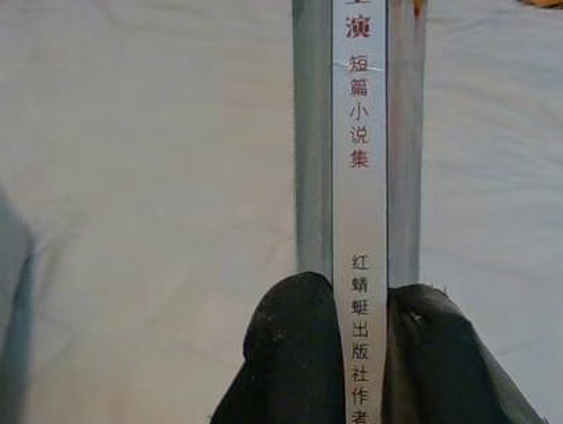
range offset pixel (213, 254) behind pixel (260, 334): 31.5 cm
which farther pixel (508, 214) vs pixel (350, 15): pixel (508, 214)
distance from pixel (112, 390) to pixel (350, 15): 27.2 cm
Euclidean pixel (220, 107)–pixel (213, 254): 23.2 cm
